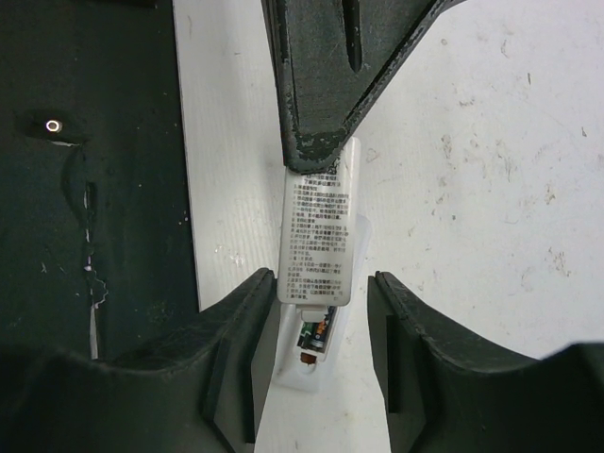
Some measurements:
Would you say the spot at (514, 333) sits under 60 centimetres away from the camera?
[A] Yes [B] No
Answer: A
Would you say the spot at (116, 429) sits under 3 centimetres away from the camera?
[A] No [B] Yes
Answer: A
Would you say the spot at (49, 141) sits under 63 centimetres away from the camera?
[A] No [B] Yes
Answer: B
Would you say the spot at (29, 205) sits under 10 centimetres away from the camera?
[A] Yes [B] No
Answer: B
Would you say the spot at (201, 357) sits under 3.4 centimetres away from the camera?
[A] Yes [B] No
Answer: B
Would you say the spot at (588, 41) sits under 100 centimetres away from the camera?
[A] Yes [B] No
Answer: A
